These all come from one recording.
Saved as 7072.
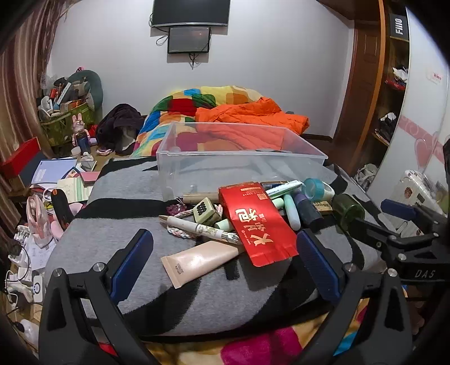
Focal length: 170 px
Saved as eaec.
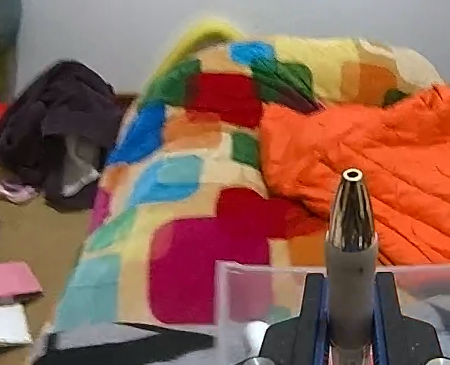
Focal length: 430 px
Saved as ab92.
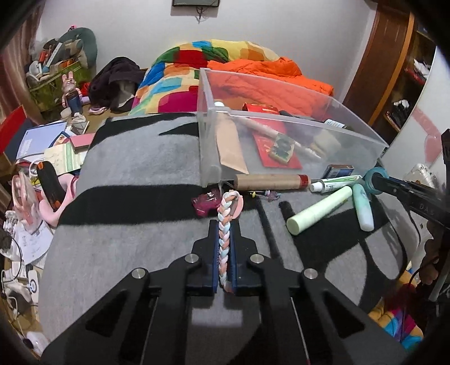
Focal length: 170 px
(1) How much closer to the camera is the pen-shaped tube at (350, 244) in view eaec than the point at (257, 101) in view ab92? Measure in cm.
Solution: 17.5 cm
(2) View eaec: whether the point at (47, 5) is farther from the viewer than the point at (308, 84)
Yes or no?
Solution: yes
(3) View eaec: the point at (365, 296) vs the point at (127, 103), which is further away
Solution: the point at (127, 103)
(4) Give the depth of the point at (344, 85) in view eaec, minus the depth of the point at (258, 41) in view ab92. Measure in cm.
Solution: -38.5 cm
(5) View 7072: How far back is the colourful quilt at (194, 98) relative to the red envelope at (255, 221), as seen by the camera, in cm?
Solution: 70.6 cm
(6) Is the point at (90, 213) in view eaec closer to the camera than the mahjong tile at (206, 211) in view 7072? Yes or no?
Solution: no
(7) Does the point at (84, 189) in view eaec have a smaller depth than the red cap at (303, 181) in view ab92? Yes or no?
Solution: no
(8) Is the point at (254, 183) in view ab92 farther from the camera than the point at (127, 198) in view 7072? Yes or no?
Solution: no
